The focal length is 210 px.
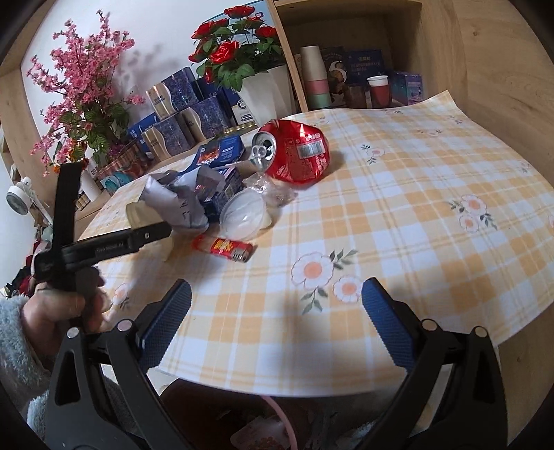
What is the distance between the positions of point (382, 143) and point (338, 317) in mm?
305

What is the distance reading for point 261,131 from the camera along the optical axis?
0.803ft

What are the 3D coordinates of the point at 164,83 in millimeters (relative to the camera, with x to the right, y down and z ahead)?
(-439, -538, 617)

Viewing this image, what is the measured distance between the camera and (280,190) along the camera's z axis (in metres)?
0.27

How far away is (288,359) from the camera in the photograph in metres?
0.13

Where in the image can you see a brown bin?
(222, 415)

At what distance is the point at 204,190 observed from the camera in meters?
0.24

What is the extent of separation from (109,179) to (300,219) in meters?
0.91

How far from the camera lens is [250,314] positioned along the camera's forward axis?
17.1 centimetres

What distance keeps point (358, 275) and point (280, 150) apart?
0.16 meters

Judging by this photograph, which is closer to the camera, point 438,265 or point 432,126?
point 438,265

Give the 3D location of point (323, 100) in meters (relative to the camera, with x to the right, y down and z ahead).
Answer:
(0.130, -0.343, 0.522)

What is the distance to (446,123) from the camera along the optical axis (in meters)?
0.34

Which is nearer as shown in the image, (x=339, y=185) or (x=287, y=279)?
(x=287, y=279)

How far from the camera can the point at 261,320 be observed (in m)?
0.16

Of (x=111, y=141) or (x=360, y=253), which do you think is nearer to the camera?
(x=360, y=253)

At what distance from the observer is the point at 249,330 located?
15.9 centimetres

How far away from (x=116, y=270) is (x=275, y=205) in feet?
0.94
